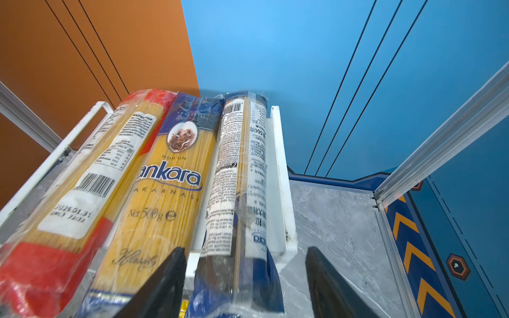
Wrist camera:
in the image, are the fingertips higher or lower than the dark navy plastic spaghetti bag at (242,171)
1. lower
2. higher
1.
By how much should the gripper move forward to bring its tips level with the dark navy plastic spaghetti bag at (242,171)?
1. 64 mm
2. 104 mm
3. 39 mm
2.
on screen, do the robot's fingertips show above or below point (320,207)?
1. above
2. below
2.
